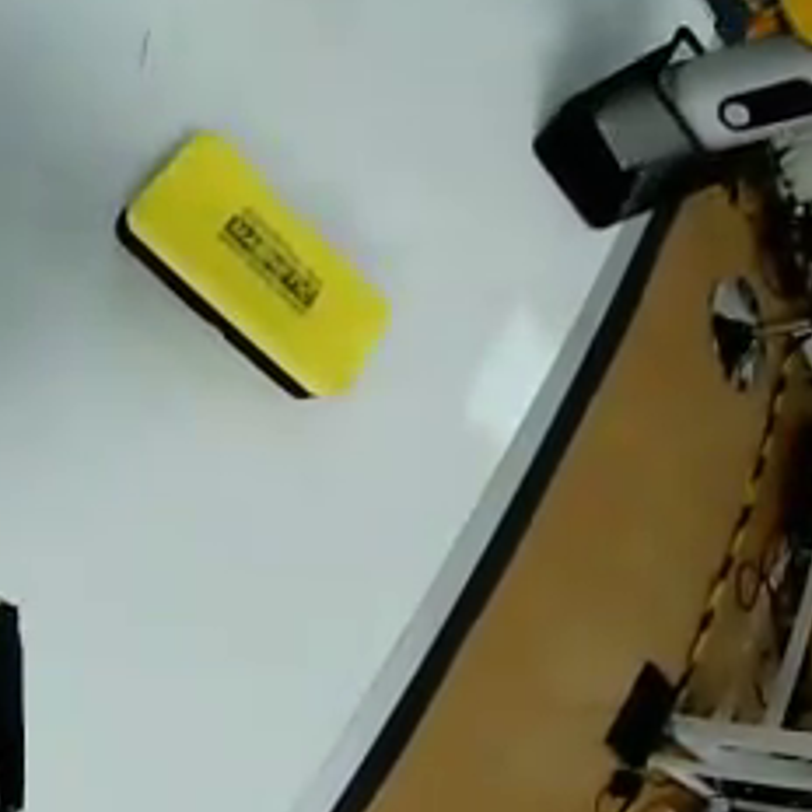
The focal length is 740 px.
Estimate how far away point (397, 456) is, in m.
0.326
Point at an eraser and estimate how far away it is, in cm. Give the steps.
Position in the image: (253, 267)
Endpoints: (154, 168), (359, 373)
Size in pixels = sqrt((359 - 154)^2 + (373 - 168)^2) = 290 px
Actual size: about 11.2 cm
Distance from the camera = focal length * actual size / size in pixels = 740 * 11.2 / 290 = 28.6 cm
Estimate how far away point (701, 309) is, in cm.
210.5
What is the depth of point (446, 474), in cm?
34.1
